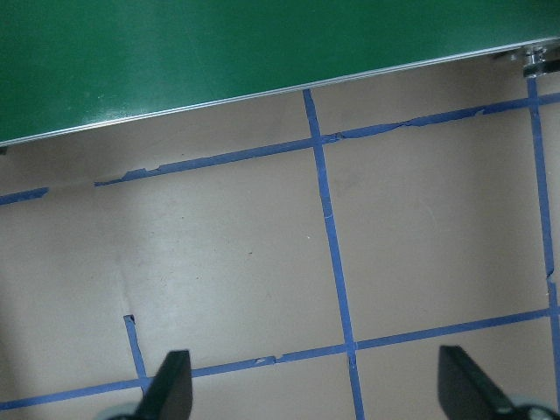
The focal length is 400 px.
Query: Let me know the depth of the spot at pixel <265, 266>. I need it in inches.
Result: about 18.2 inches
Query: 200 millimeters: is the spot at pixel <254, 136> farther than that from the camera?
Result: yep
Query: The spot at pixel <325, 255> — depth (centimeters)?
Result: about 46.1 centimeters
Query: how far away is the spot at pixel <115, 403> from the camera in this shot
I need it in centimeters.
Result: about 48.5 centimeters
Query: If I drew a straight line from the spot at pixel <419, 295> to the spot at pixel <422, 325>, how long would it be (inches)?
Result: about 1.5 inches
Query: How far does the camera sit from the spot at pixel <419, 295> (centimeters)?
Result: about 46.7 centimeters
